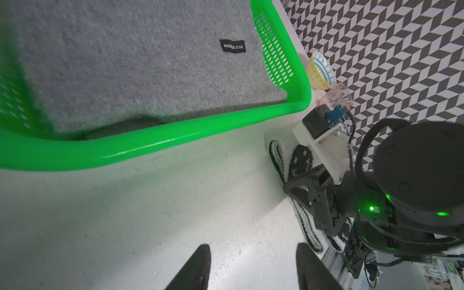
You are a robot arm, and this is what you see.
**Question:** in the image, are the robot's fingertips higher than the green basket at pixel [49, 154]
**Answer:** no

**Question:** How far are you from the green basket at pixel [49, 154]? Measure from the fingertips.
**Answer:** ~111 millimeters

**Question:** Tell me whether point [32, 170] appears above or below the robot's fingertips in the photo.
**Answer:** above

